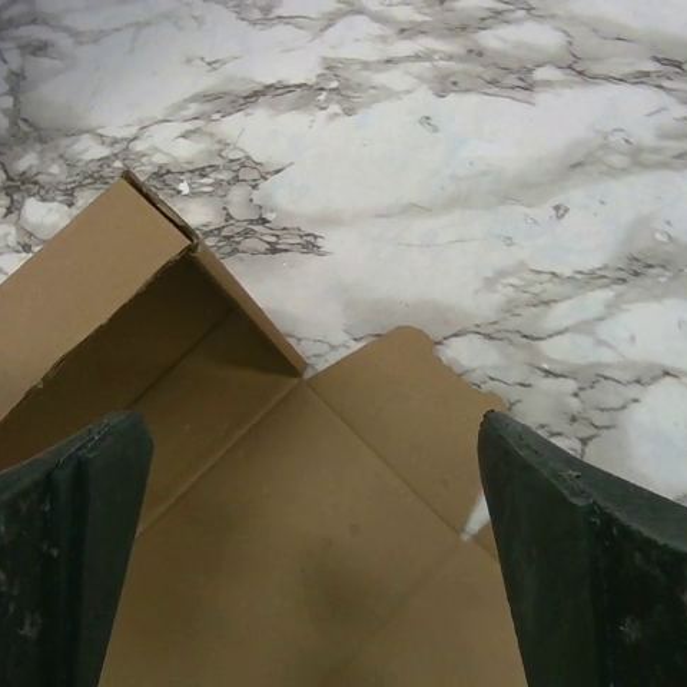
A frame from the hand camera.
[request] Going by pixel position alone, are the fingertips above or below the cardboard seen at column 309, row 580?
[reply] Above.
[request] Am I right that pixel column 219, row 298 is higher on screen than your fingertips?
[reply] Yes.
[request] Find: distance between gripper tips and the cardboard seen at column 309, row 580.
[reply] About 0.104 meters.
